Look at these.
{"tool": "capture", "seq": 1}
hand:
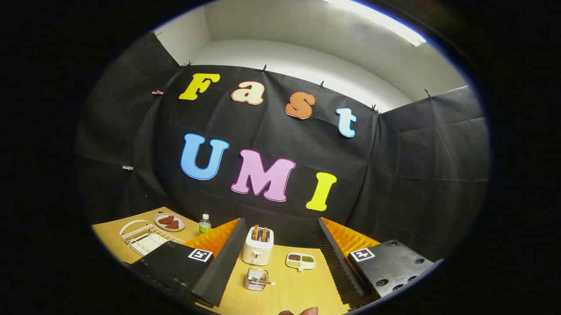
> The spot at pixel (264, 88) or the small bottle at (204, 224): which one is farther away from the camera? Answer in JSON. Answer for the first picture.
{"result": "spot at pixel (264, 88)"}
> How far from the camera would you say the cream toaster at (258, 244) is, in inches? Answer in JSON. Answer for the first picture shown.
{"result_in": 19.1}
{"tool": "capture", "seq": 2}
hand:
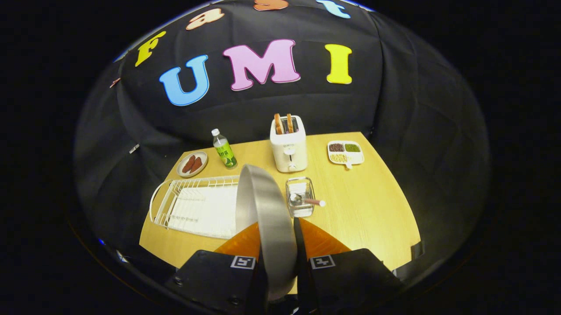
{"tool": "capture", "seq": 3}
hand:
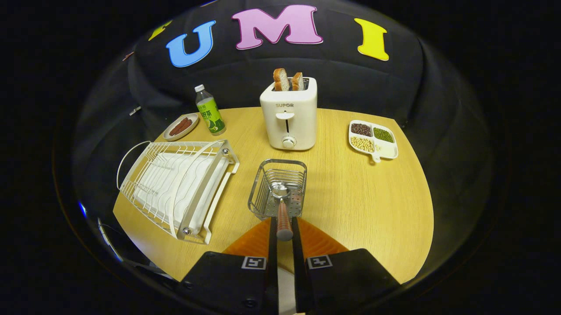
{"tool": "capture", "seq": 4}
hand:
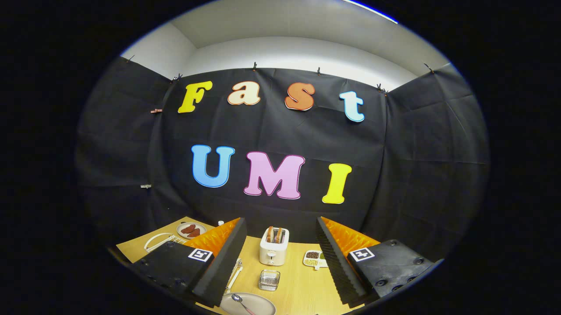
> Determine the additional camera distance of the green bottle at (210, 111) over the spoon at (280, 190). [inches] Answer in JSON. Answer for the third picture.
{"result_in": 3.8}
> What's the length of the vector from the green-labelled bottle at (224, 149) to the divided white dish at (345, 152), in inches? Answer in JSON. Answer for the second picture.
{"result_in": 19.3}
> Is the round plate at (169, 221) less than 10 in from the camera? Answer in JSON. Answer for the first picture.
{"result": false}
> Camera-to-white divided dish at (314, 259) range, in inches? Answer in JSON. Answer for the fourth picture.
{"result_in": 21.7}
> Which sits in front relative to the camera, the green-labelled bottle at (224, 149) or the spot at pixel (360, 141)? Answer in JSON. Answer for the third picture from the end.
{"result": "green-labelled bottle at (224, 149)"}
